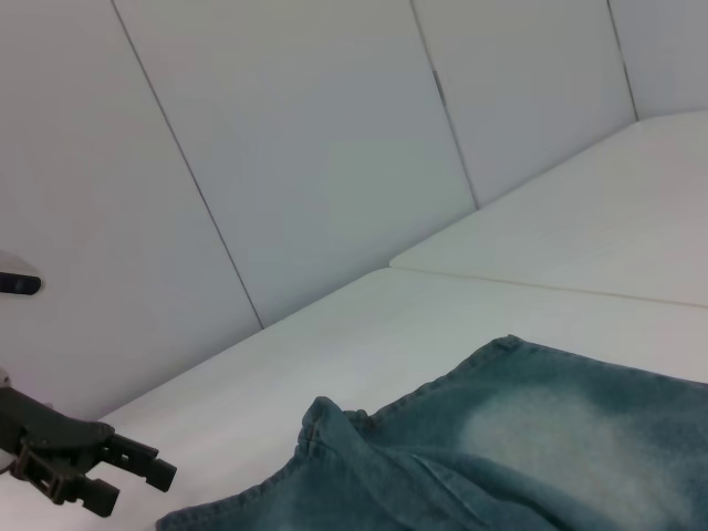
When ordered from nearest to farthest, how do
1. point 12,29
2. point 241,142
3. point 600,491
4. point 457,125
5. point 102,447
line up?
point 600,491
point 102,447
point 12,29
point 241,142
point 457,125

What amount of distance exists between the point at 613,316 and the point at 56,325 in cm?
62.7

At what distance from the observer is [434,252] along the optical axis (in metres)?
0.94

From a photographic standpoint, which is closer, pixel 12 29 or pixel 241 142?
pixel 12 29

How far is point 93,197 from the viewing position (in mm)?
816

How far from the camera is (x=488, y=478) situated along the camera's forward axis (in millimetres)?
405

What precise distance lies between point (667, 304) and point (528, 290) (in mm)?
156

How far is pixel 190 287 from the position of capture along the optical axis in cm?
87.8

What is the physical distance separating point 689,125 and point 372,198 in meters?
0.51

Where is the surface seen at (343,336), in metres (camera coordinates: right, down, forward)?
(-0.020, 0.080, 0.766)

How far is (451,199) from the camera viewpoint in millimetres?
1039

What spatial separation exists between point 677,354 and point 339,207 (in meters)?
0.56

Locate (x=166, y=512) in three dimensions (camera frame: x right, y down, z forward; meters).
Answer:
(-0.158, 0.200, 0.551)

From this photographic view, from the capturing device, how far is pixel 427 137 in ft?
3.30

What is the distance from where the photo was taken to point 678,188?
0.80 m

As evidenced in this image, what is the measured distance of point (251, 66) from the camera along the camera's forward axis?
88.2 centimetres

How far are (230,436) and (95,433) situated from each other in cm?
15.7

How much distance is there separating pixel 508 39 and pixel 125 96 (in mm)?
579

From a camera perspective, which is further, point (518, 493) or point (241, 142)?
point (241, 142)

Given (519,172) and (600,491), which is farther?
(519,172)

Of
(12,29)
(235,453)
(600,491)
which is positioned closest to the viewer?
(600,491)

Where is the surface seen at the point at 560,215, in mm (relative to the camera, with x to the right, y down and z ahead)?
(262, -68, 881)

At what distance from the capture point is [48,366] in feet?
2.67
